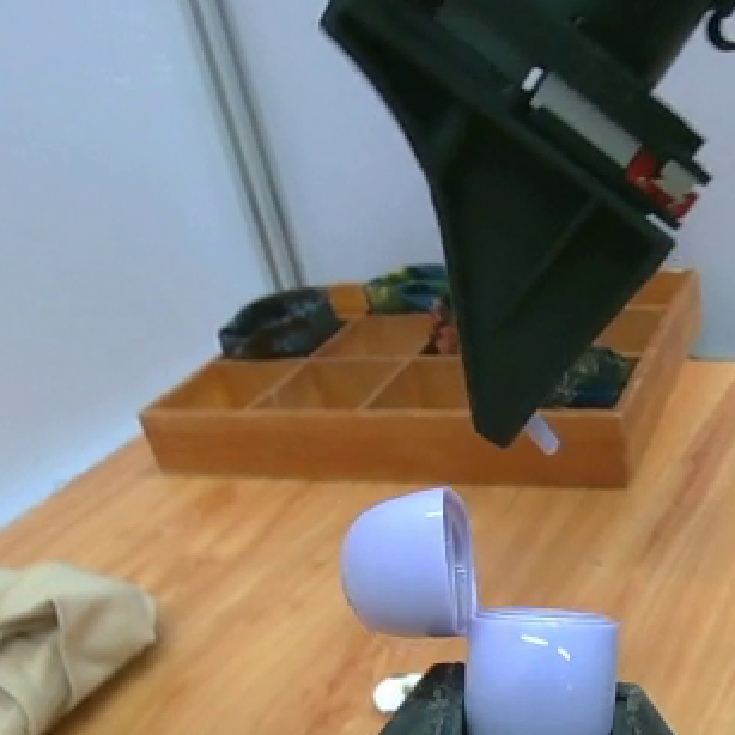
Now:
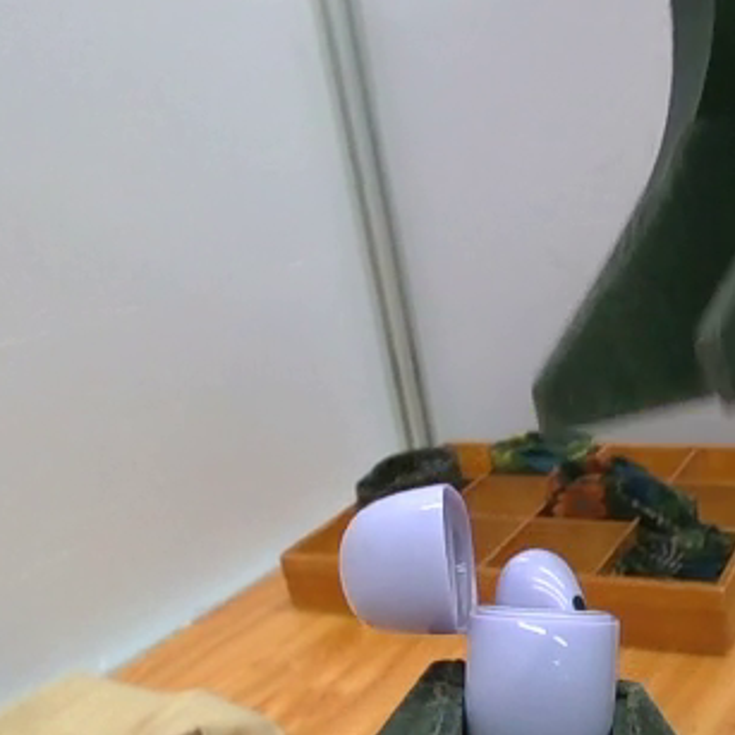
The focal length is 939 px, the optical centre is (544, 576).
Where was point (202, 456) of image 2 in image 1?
[37, 309]
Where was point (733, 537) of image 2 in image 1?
[630, 361]
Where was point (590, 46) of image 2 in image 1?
out of view
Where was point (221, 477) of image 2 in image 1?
[64, 333]
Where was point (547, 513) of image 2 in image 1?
[430, 350]
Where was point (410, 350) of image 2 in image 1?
[268, 184]
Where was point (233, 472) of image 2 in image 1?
[77, 328]
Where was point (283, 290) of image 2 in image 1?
[111, 113]
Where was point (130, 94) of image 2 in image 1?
out of view
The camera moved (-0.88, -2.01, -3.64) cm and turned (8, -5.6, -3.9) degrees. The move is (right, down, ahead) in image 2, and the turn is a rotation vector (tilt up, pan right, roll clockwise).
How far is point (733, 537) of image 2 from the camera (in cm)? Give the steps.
Match in image 1: (630, 361)
Lens distortion: small
Without the rotation = (630, 361) rotated by (-8, 5.6, 3.9) degrees = (731, 503)
Parallax in y = 503 - 537 = -34 px
Pixels from centre = 503 - 576 = -73 px
Depth = (focal length * move down - pixels from centre * move ahead) / parallax = (939 * (-2.01) - (-73) * (-3.64)) / (-34) = (-1887.39 - 265.72) / (-34) = -2153.11 / (-34) = 63.3 cm
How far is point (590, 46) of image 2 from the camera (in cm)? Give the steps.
Match in image 1: out of view, so can't triangulate
Estimated depth: about 75.3 cm
